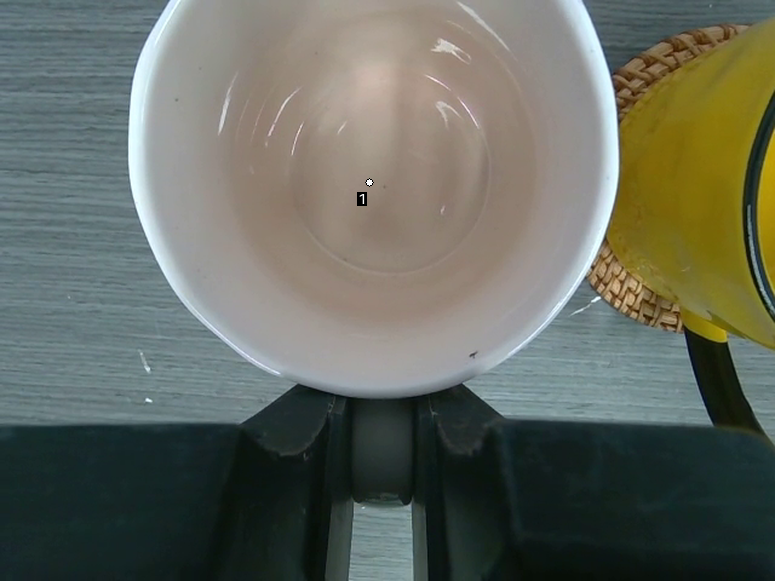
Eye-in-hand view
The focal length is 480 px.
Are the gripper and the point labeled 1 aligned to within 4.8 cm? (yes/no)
yes
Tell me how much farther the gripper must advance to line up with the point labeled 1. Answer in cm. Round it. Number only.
3
